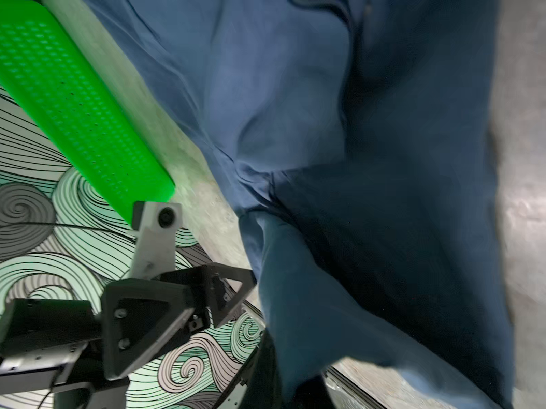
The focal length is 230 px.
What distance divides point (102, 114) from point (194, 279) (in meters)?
0.264

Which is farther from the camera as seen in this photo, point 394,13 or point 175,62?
point 175,62

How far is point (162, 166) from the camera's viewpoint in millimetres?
398

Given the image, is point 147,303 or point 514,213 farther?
point 147,303

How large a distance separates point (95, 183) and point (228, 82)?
1.080 ft

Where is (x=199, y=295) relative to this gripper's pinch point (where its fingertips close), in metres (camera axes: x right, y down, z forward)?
(-0.087, 0.047, 0.169)

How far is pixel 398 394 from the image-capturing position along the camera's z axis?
29.7cm

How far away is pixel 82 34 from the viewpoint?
0.280m

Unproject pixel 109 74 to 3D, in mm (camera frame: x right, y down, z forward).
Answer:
(-209, -155, 300)

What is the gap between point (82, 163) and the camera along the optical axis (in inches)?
12.87

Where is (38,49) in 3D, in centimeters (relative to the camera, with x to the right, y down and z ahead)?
(-28.9, -17.9, 29.3)

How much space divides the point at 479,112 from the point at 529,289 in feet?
0.282

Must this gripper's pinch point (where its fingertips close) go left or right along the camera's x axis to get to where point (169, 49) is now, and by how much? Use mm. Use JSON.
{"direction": "left", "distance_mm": 65}

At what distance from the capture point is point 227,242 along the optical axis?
41.2 cm

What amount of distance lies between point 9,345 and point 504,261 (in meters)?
0.361

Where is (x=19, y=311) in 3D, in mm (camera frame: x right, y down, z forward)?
(-239, 94, 227)

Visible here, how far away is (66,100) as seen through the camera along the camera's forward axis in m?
0.313

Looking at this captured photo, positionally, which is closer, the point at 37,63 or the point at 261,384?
the point at 261,384

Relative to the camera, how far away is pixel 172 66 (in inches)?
5.88

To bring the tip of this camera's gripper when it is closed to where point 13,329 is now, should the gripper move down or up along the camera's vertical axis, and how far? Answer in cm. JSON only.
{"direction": "down", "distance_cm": 5.5}

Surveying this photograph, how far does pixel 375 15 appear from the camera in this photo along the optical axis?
0.202ft

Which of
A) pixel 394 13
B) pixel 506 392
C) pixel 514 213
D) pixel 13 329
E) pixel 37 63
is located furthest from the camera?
pixel 37 63

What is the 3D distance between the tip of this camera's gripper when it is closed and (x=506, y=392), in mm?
137

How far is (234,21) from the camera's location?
0.084 metres

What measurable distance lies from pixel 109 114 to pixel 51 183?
0.310 meters

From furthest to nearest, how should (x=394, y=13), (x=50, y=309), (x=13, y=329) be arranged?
1. (x=50, y=309)
2. (x=13, y=329)
3. (x=394, y=13)
